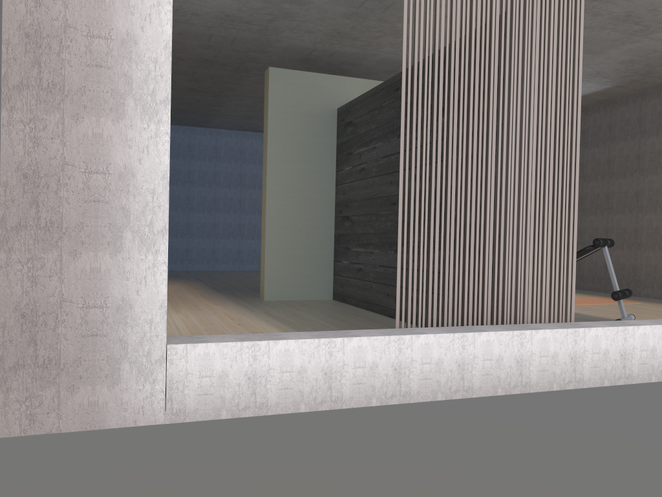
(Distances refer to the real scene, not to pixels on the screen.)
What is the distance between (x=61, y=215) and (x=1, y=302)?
37 cm

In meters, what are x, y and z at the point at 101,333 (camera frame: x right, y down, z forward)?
(-0.86, 0.32, 2.15)

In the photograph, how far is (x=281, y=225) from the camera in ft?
20.5

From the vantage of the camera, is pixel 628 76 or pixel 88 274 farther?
pixel 628 76

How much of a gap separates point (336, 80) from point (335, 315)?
2789 mm

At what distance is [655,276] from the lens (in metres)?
7.46

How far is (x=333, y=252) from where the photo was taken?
646 cm

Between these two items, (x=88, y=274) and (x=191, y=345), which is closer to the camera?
(x=88, y=274)

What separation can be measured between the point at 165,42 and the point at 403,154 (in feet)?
3.93

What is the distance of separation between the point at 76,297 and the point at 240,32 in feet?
14.5

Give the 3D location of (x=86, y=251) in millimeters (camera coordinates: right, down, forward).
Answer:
(-907, 11, 2125)

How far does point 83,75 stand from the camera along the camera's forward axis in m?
2.11

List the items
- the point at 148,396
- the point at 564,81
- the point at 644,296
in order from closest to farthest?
1. the point at 148,396
2. the point at 564,81
3. the point at 644,296

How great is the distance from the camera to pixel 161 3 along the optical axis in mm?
2195

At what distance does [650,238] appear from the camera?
755 centimetres

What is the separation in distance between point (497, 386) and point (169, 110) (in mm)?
1945

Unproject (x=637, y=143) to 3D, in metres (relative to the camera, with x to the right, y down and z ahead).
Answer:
(4.14, -1.41, 7.76)

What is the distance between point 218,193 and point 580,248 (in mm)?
6575

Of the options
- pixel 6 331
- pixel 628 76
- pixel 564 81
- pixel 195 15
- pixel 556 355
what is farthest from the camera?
pixel 628 76

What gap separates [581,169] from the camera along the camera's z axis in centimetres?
869

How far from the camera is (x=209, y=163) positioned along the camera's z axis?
1115cm

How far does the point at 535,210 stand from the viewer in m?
3.10

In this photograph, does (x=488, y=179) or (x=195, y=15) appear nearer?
(x=488, y=179)
